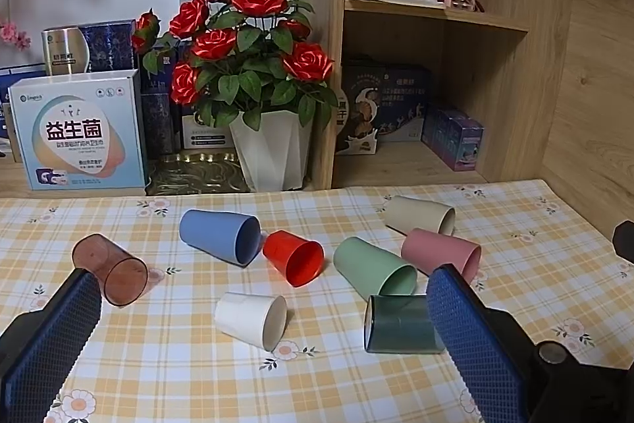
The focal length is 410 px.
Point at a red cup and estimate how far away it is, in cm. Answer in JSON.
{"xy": [294, 257], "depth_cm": 54.4}
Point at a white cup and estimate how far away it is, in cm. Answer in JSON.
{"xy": [251, 319], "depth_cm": 40.3}
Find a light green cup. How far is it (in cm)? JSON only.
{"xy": [373, 267], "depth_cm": 47.2}
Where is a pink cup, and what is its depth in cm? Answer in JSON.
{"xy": [440, 253], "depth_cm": 49.4}
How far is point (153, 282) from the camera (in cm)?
52.4
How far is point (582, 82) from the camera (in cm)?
64.3
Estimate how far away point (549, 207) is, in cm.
68.9
